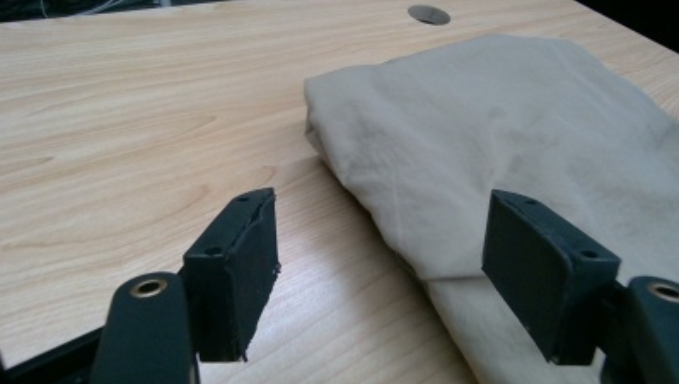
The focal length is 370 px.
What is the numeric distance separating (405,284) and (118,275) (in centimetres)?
14.4

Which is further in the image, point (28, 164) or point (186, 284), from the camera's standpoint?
point (28, 164)

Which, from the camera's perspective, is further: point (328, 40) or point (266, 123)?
point (328, 40)

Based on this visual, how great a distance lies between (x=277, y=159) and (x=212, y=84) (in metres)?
0.10

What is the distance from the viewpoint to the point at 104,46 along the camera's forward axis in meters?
0.30

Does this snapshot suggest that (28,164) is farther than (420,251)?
Yes

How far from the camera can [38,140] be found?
0.756ft

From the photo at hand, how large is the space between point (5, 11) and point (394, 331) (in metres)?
2.00

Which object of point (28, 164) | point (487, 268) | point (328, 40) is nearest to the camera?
point (487, 268)

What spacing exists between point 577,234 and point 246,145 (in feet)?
0.69

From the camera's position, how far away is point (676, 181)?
0.22m

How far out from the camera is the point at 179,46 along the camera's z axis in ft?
1.04

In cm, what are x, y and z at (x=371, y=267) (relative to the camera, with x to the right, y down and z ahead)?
(1.7, 4.1, 20.0)

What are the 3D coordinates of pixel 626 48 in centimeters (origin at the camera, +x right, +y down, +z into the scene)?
(33.7, -16.8, 42.8)

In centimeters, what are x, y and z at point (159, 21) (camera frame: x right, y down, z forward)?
(-16.5, -15.7, 34.1)

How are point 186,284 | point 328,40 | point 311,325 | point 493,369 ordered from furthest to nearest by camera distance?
1. point 328,40
2. point 311,325
3. point 493,369
4. point 186,284

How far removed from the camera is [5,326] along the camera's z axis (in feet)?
0.53

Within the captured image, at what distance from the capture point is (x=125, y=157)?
22.9 centimetres

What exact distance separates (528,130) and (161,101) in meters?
0.24

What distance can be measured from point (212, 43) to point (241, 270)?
0.31 meters

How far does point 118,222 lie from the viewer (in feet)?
0.66

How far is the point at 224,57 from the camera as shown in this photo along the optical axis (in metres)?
0.32

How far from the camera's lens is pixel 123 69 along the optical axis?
0.944 feet
